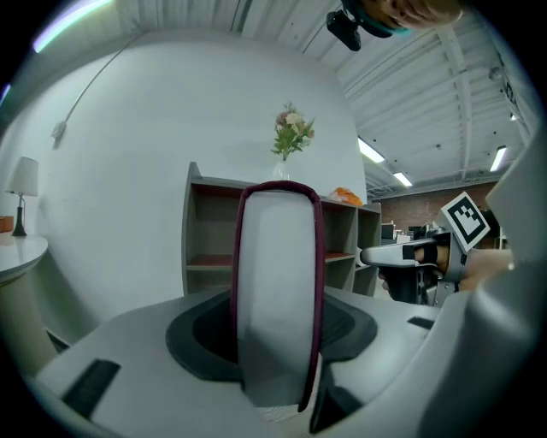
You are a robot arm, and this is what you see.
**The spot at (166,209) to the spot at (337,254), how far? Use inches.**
26.7

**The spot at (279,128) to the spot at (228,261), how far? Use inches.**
18.2

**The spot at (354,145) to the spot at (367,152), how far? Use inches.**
58.5

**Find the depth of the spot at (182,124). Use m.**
0.376

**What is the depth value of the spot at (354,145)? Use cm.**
77.5

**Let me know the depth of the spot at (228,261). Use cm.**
35.7

